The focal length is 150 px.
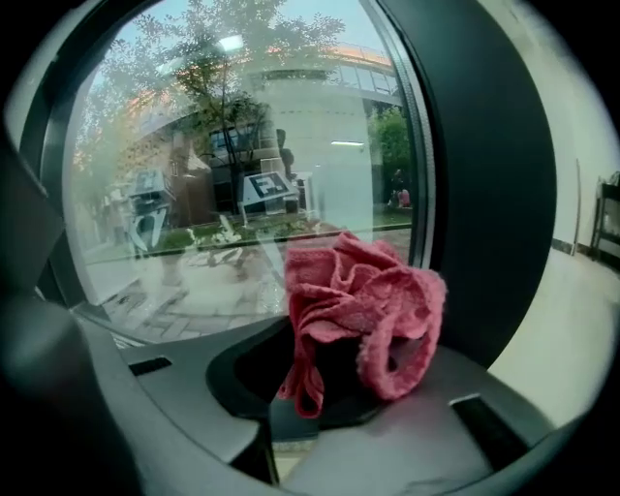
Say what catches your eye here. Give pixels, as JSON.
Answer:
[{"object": "crumpled red cloth", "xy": [357, 301]}]

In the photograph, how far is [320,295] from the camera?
8.2 cm

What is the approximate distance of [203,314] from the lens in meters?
0.53

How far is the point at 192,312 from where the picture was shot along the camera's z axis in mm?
533

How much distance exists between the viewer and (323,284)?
0.09 meters

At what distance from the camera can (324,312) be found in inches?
3.06
